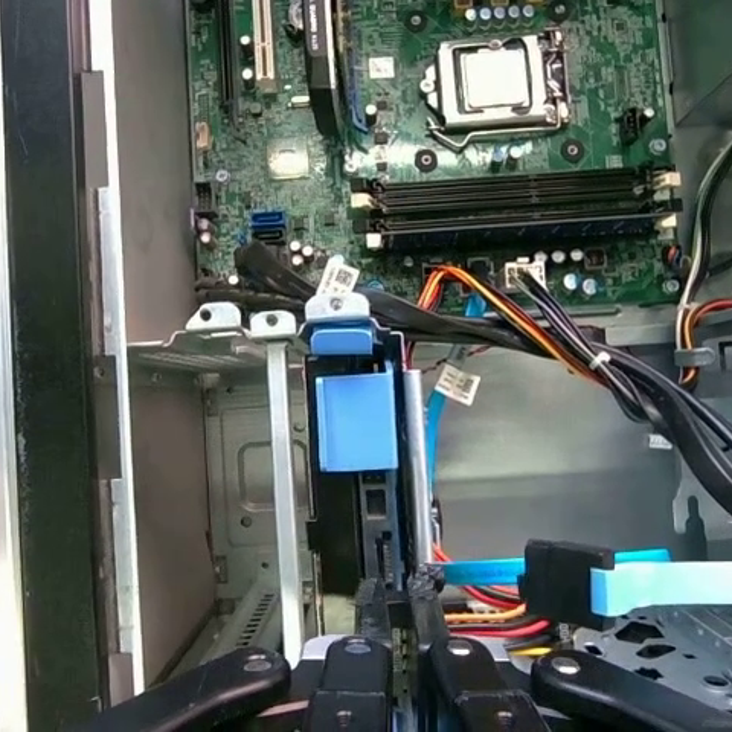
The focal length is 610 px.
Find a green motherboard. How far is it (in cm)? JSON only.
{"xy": [261, 156], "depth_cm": 31.3}
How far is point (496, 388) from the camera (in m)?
0.32
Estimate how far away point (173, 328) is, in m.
0.26
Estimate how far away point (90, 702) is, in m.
0.15
